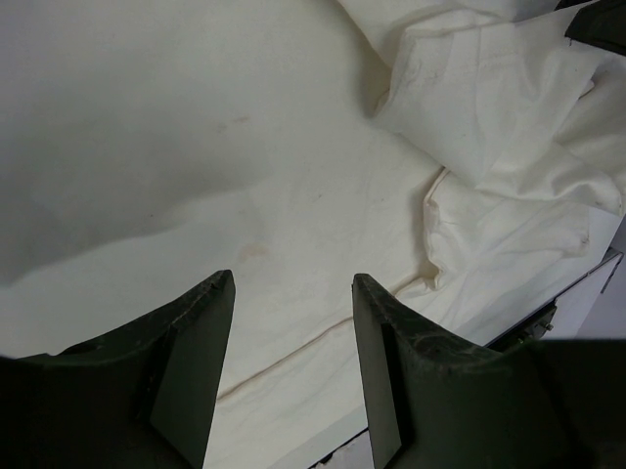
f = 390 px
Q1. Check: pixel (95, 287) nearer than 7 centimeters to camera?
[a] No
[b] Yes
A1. a

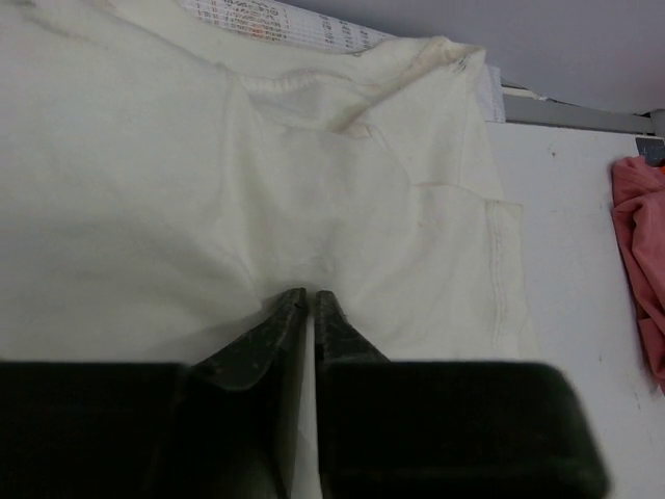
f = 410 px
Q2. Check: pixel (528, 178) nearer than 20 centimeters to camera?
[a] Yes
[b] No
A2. b

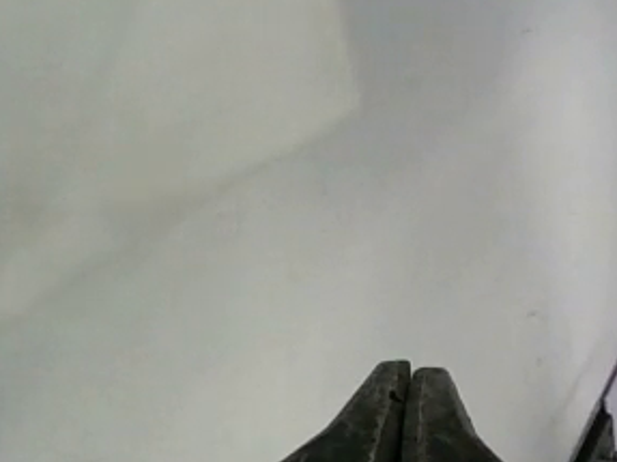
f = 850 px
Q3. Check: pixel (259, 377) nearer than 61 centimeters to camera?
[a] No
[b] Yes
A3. b

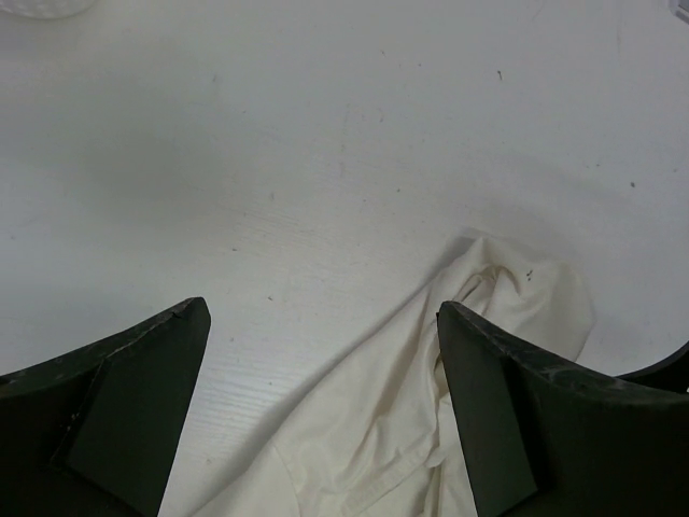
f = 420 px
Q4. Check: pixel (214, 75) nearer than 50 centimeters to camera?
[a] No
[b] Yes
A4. b

